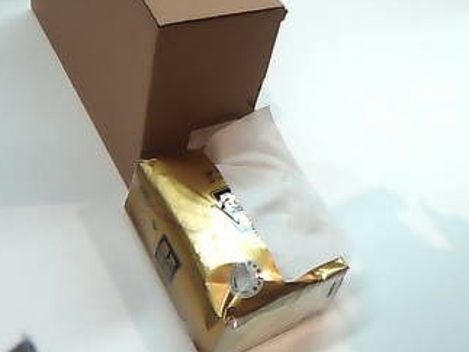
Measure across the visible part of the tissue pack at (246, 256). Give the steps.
Actual size ≈ 13.9 cm
Edges: (193, 151), (284, 330)
Size in the image = sqrt((284 - 193)^2 + (330 - 151)^2) = 201 px
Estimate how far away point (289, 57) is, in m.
0.69
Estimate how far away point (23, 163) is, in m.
0.49
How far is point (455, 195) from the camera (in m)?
0.62
